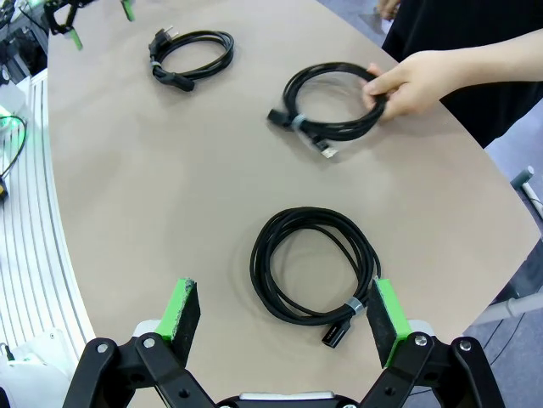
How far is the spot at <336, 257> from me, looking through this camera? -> 33.4 cm
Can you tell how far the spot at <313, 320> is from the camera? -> 28.7 cm
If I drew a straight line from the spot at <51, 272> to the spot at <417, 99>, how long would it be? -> 67.3 cm
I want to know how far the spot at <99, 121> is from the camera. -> 42.4 cm
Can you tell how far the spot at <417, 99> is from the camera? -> 34.6 cm
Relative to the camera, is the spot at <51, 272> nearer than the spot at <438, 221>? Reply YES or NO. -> NO
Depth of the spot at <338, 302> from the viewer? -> 31.4 cm
